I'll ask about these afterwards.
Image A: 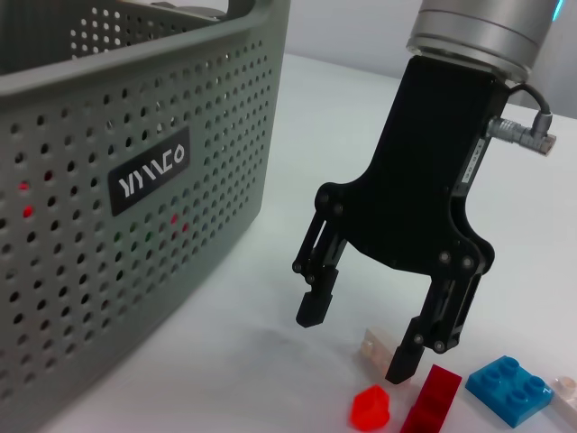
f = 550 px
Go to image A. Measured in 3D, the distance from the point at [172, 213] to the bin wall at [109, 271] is 0.046 meters.
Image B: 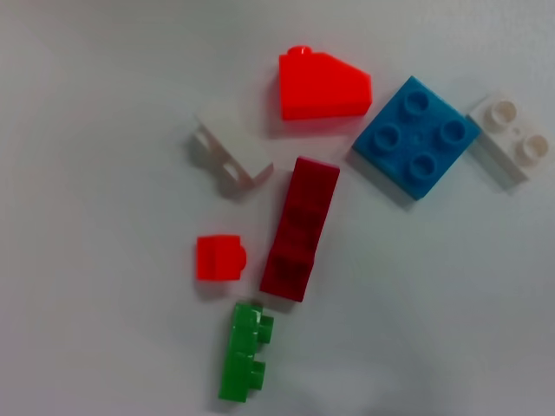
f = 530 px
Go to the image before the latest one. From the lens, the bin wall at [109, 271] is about 0.239 meters away.
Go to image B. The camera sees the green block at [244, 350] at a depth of 0.176 meters.
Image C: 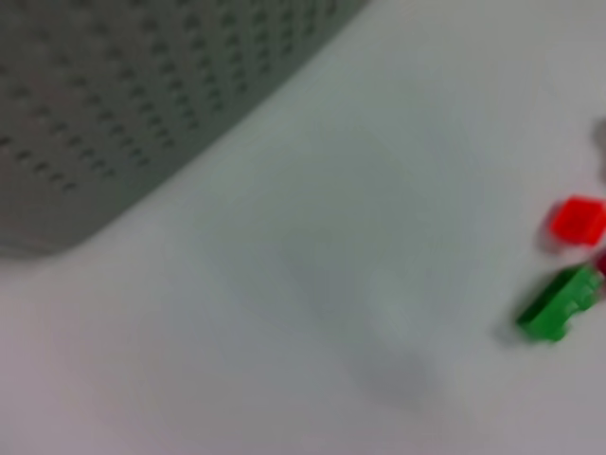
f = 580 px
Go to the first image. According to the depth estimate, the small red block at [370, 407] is 0.263 meters from the camera.
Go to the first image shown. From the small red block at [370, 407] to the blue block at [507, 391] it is 0.078 meters.
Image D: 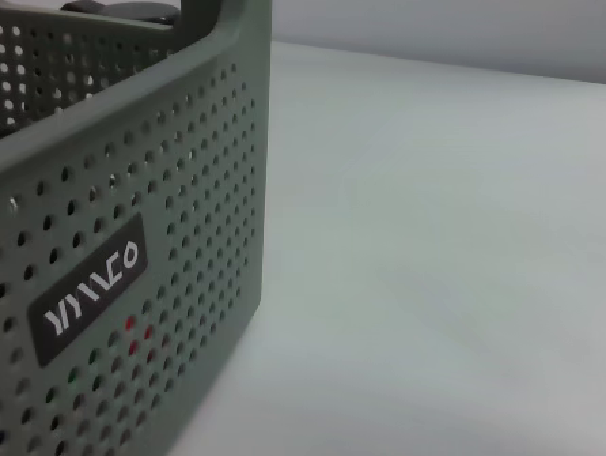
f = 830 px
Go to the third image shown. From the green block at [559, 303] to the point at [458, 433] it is 0.062 meters.
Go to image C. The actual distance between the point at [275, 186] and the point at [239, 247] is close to 0.029 meters.
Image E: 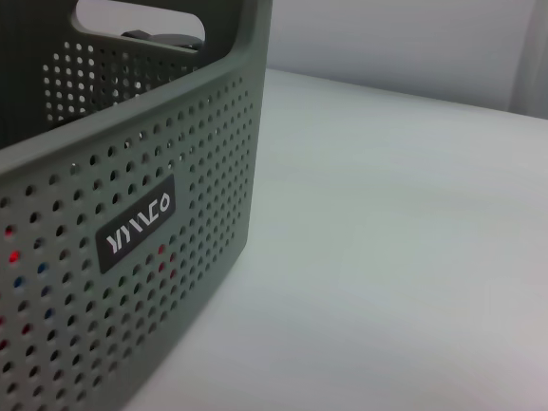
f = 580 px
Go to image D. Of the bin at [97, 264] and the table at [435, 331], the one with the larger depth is the table.
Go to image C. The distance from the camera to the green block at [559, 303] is 0.216 meters.
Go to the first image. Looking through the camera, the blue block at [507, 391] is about 0.287 meters away.
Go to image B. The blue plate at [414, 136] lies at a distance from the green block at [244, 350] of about 0.095 meters.
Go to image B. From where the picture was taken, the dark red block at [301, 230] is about 0.185 meters away.
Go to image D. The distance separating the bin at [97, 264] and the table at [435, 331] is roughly 0.211 meters.
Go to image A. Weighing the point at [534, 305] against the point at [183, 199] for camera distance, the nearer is the point at [183, 199].
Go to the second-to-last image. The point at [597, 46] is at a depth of 0.778 meters.
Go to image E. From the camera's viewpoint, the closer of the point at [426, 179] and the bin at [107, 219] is the bin at [107, 219].
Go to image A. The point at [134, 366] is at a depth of 0.282 meters.
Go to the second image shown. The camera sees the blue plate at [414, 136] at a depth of 0.186 meters.
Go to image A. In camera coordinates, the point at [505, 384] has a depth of 0.291 meters.
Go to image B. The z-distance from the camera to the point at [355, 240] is 0.191 meters.
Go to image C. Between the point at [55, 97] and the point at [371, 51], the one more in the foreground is the point at [55, 97].
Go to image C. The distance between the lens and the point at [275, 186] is 0.232 meters.
